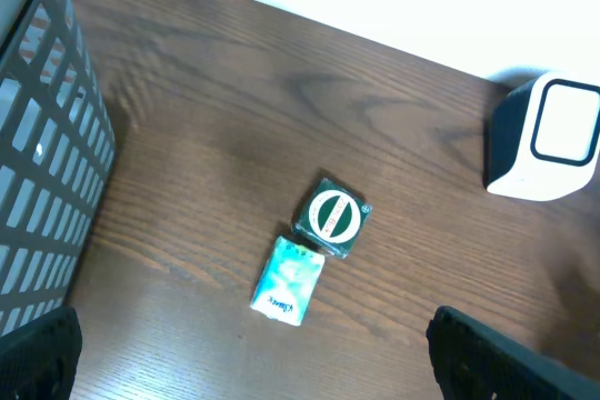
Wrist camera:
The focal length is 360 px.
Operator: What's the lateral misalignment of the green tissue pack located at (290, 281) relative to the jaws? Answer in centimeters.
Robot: right 3.8 centimeters
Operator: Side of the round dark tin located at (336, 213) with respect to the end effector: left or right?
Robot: right
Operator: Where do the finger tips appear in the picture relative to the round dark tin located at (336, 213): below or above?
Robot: below
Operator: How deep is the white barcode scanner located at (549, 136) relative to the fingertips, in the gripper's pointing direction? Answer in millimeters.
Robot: 295 millimeters
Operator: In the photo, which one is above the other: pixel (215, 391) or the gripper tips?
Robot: the gripper tips
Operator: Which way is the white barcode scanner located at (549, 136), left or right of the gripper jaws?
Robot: right
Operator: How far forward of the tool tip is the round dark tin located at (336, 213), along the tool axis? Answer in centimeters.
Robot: 26.1 centimeters
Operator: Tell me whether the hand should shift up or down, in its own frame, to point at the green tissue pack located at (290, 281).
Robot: down
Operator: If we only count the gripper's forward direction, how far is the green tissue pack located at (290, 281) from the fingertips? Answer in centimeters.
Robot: 21.0 centimeters
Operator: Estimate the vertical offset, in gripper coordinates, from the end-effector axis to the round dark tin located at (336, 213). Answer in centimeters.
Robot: down 10.6 centimeters
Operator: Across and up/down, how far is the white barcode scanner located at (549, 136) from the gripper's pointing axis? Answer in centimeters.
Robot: right 31.1 centimeters, down 3.2 centimeters
